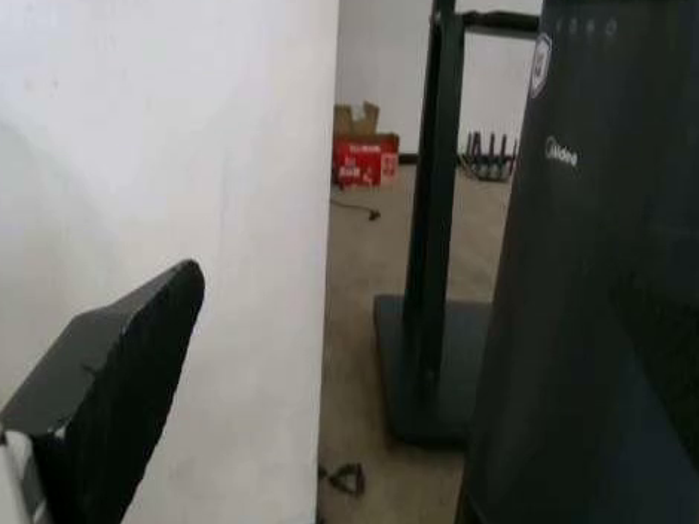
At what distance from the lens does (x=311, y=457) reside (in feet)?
2.106

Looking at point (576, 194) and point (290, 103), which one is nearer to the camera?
point (576, 194)

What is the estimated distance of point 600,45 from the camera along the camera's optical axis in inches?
15.55

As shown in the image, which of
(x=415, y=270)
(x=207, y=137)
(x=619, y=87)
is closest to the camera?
(x=619, y=87)

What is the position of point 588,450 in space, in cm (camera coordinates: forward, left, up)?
(42.6, -21.2, -12.6)

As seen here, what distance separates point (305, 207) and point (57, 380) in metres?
0.476

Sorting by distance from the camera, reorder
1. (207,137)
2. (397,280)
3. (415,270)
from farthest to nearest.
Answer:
(397,280) → (415,270) → (207,137)

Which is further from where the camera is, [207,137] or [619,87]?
[207,137]

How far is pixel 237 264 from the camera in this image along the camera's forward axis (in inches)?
21.03

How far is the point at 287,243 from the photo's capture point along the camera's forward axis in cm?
55.3

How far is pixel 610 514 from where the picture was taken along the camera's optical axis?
1.408 feet

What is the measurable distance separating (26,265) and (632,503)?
582 mm

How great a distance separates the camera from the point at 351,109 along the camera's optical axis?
2536 mm

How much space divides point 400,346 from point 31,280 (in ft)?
2.369

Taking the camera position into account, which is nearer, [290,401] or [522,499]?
[522,499]

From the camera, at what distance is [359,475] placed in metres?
0.828

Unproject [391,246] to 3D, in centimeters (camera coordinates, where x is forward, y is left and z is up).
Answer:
(180.4, -15.4, 4.2)

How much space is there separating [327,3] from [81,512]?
492 millimetres

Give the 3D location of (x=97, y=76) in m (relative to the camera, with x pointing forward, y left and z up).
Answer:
(0.438, 0.230, 0.126)

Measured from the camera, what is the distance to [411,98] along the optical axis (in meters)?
2.684

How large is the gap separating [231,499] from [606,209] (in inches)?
19.32

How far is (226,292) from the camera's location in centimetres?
53.7

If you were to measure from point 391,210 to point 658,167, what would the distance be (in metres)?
1.796
